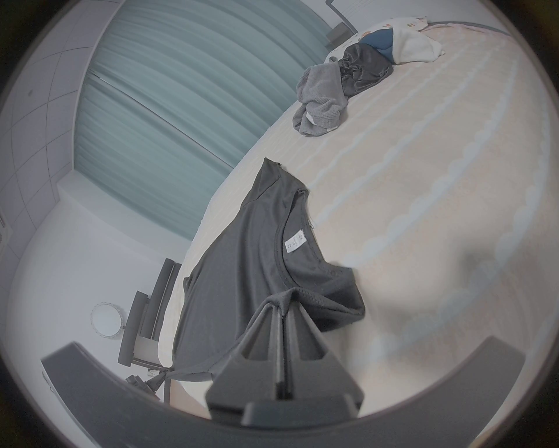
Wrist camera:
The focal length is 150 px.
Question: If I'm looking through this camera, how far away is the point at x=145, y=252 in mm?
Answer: 1811 mm

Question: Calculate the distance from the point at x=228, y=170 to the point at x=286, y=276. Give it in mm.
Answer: 1656 mm

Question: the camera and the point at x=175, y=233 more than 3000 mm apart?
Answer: no

